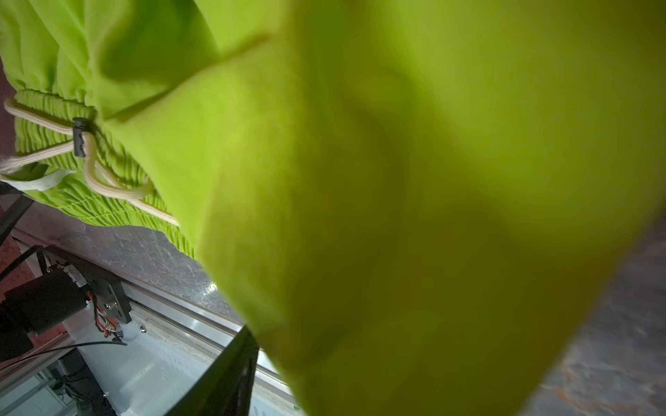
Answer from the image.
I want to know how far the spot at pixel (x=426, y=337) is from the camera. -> approximately 8.4 centimeters
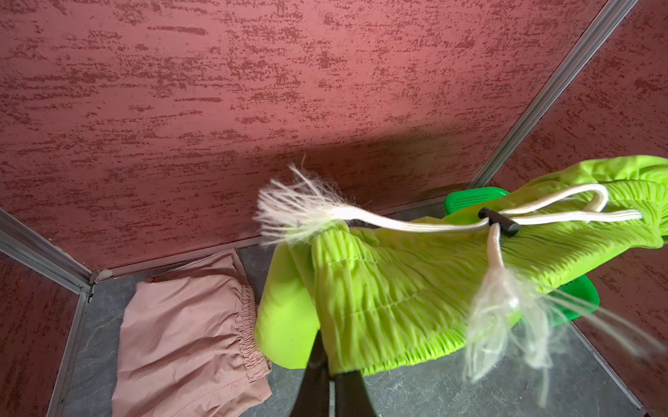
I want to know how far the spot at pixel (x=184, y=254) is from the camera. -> approximately 62.0 centimeters
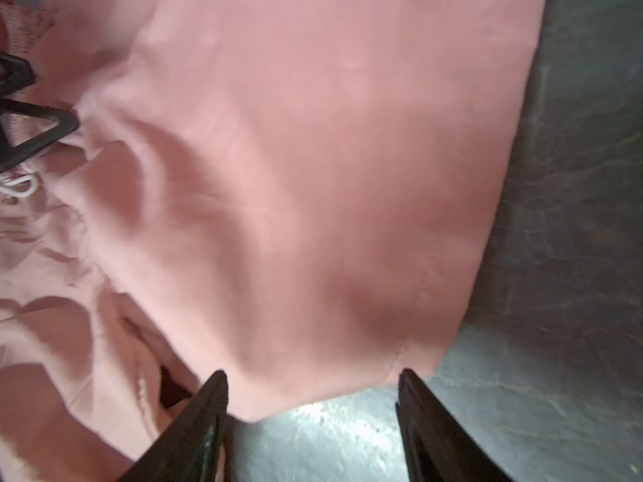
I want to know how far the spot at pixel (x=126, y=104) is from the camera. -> approximately 22.4 centimeters
